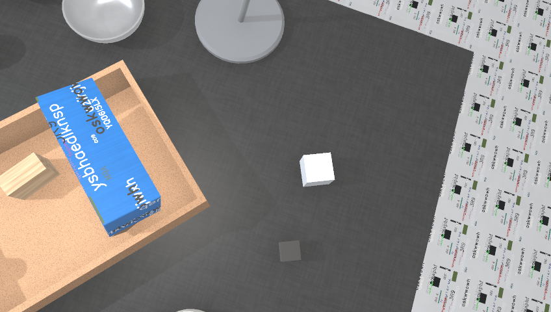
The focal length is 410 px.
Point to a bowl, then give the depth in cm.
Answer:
[103, 18], 73.0 cm

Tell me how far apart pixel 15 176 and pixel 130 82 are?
21.9 centimetres

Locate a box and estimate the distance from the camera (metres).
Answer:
[101,155], 0.551 metres

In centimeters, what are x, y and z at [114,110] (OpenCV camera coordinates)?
(-27.4, -7.8, 69.5)

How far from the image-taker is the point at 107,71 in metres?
0.634

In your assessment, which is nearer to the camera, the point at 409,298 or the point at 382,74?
the point at 409,298

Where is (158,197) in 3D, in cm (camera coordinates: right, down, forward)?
(-15.7, 5.6, 54.9)

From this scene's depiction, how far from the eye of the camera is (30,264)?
0.630m

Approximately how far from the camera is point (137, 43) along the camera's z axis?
28.71 inches

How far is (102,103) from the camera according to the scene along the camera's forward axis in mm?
581

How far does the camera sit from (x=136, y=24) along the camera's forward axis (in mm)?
686

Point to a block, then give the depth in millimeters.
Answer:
[290, 251], 639 millimeters

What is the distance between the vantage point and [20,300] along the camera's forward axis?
2.024ft

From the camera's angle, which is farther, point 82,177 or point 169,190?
point 169,190

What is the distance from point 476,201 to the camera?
52.97 inches

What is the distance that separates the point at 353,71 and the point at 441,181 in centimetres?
25.1

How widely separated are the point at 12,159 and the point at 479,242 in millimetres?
1294

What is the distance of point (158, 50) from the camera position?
73.0 cm

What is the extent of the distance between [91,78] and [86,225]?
0.232 meters

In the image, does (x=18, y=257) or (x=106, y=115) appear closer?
(x=106, y=115)
